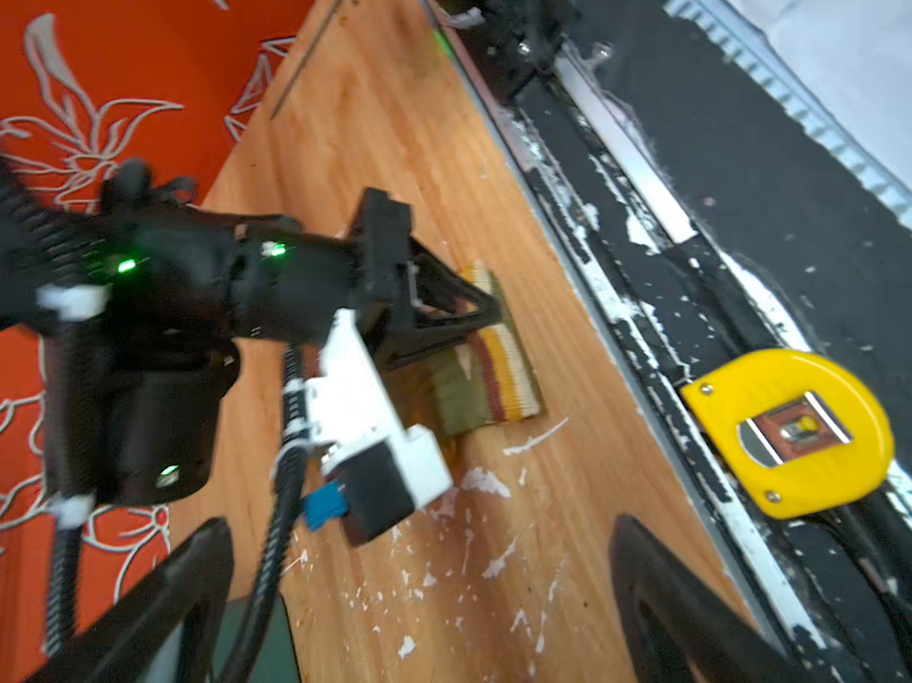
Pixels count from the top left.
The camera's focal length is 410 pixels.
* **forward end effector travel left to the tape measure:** 2 in
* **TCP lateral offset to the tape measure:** right 6 in
